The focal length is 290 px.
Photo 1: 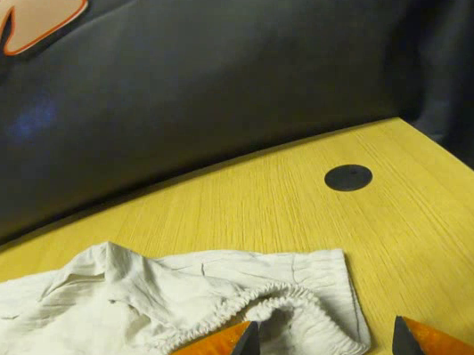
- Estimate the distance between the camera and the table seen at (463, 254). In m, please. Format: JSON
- {"result_m": 0.152}
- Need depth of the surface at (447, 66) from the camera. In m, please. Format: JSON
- {"result_m": 0.321}
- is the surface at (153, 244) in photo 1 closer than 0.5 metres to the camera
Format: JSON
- {"result": true}
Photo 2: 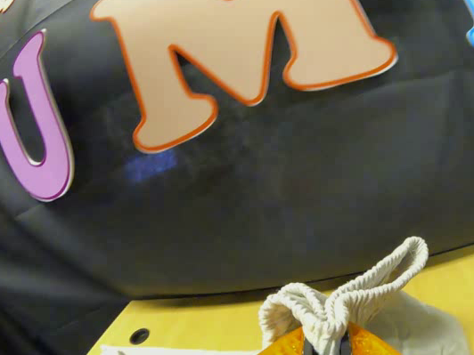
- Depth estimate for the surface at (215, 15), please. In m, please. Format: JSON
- {"result_m": 0.299}
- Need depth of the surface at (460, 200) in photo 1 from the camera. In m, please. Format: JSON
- {"result_m": 0.199}
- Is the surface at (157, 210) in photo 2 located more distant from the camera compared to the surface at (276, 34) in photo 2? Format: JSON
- {"result": true}
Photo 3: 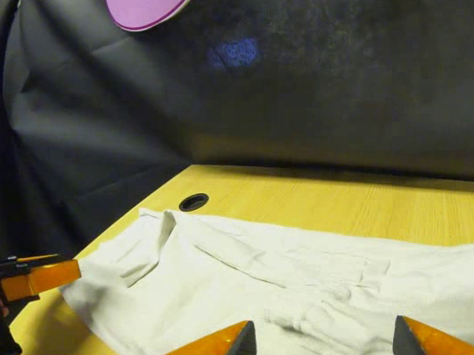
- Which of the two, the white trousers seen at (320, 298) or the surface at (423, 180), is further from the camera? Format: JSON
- {"result": "surface at (423, 180)"}
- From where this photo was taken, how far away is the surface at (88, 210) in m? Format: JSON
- {"result_m": 0.633}
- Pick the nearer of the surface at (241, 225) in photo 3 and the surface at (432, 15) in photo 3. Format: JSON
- {"result": "surface at (432, 15) in photo 3"}
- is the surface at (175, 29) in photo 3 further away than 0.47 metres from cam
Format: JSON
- {"result": false}
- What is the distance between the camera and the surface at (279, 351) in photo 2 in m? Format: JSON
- {"result_m": 0.099}
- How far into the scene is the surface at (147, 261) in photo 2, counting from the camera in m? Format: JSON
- {"result_m": 0.458}
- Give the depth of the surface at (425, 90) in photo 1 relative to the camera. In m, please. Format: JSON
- {"result_m": 0.352}
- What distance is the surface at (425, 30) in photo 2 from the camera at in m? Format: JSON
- {"result_m": 0.257}
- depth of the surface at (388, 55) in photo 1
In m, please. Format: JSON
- {"result_m": 0.323}
